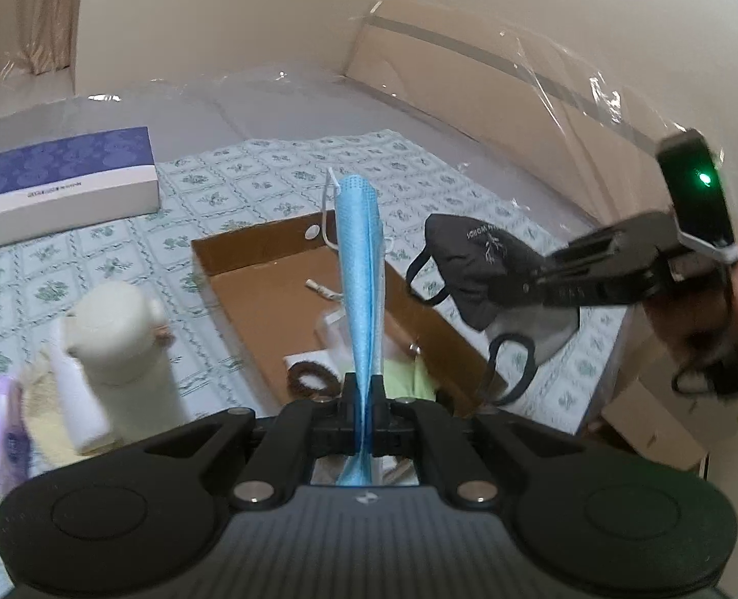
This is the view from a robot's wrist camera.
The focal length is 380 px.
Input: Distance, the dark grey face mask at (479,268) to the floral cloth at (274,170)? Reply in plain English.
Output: Measured point to point, the dark grey face mask at (479,268) and the floral cloth at (274,170) are 54.2 centimetres apart.
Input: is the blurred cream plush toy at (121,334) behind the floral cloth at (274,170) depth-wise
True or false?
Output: false
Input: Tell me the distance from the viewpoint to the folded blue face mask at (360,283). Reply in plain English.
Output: The distance from the camera to the folded blue face mask at (360,283) comes out to 16.1 centimetres.
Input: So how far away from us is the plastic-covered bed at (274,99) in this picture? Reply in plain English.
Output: The plastic-covered bed at (274,99) has a depth from the camera of 106.8 centimetres.
